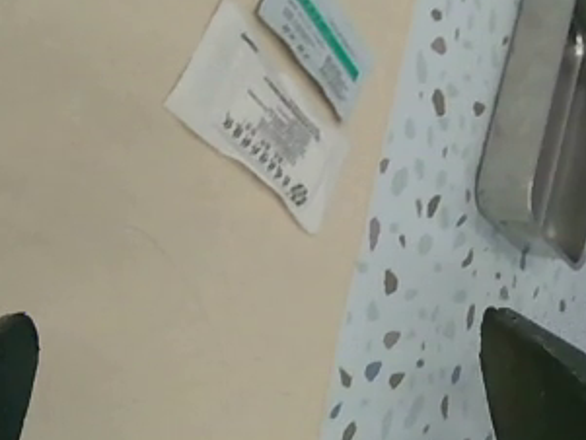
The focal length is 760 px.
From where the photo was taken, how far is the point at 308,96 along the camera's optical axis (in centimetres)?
39.6

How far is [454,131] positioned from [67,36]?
0.33 m

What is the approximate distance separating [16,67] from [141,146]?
64 millimetres

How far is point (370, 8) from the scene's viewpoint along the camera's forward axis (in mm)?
431

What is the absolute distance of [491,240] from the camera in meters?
0.60

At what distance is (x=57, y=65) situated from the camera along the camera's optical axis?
0.28 meters

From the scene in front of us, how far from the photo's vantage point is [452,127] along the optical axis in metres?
0.54

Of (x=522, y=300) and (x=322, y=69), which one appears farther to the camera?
(x=522, y=300)

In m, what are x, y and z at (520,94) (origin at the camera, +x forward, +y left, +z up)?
(0.571, -0.173, 0.095)

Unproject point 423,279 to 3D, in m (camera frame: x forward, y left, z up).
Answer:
(0.524, -0.090, -0.041)

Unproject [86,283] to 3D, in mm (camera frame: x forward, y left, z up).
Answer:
(301, 81, -25)

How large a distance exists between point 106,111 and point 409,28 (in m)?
0.23

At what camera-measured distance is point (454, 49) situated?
0.53 m

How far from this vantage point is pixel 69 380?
29.9 cm

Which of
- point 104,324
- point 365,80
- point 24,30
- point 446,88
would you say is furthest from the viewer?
point 446,88

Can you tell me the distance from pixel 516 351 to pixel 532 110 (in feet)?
1.54

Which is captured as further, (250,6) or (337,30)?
(337,30)

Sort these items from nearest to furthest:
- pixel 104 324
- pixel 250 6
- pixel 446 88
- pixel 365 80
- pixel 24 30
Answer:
pixel 24 30 < pixel 104 324 < pixel 250 6 < pixel 365 80 < pixel 446 88

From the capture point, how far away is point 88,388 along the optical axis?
12.11 inches

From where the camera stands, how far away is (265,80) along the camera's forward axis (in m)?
0.36

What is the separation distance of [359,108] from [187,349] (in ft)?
0.56

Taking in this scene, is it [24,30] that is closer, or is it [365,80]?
[24,30]

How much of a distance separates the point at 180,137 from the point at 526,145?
1.039 ft
